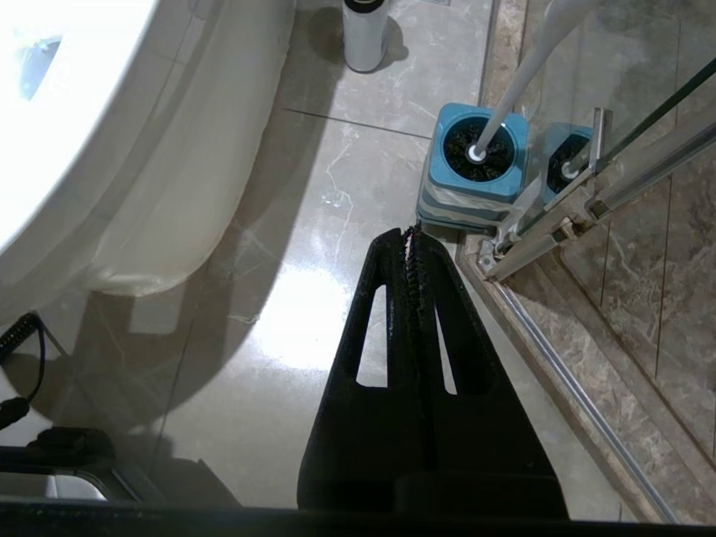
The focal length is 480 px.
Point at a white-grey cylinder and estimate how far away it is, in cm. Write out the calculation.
Pixel: (365, 33)
Edge pixels: (344, 36), (386, 36)
Span in pixels = 386 − 344 = 42 px
True span ≈ 5.6 cm
Distance = focal length × true span ÷ span in pixels = 480 × 5.6 ÷ 42 = 64.0 cm
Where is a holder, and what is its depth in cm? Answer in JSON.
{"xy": [475, 186], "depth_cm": 49.7}
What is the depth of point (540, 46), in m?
0.324
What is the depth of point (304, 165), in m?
0.667
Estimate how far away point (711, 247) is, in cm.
61.0
